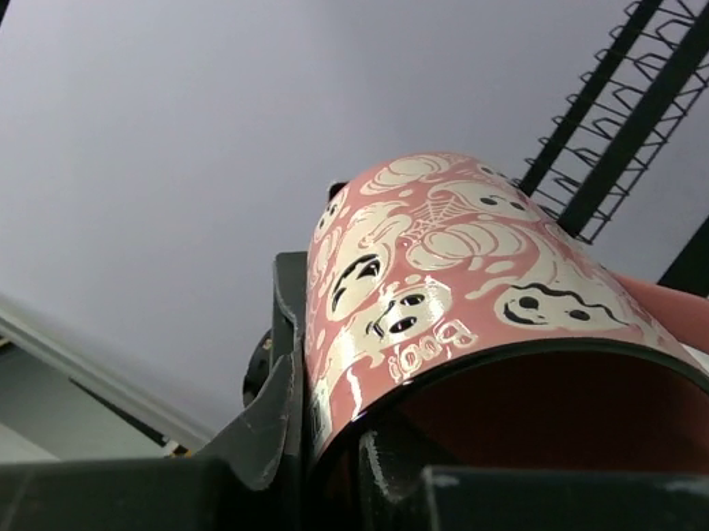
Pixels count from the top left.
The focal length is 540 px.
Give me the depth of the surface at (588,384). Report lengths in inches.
5.7
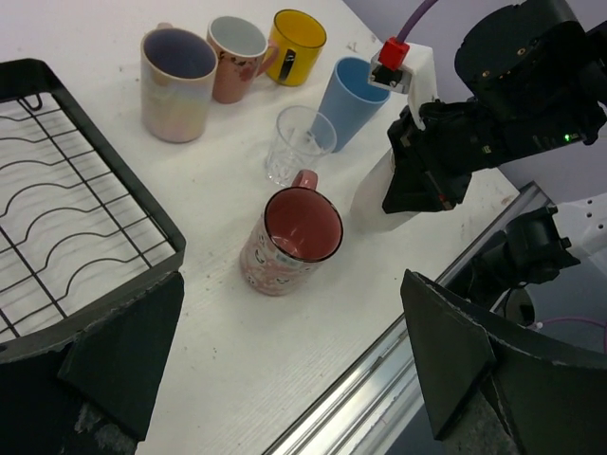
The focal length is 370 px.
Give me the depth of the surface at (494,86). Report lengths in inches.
9.4
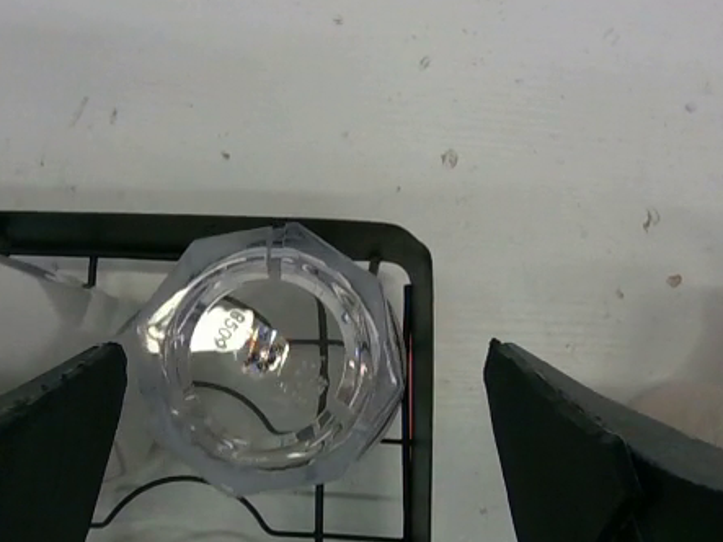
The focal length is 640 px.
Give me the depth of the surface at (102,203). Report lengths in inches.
10.8
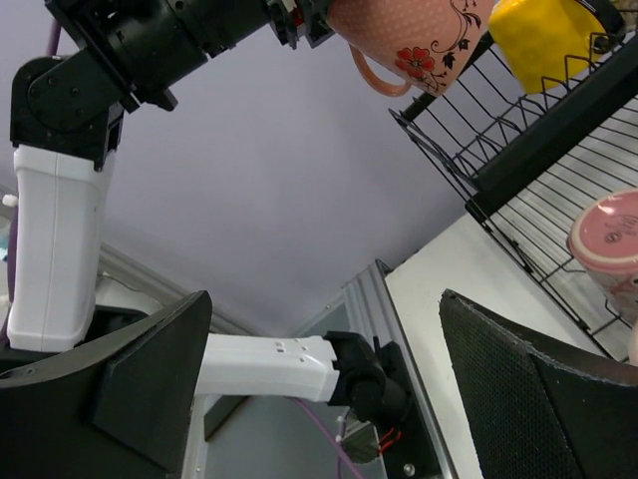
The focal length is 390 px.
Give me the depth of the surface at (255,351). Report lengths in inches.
16.3
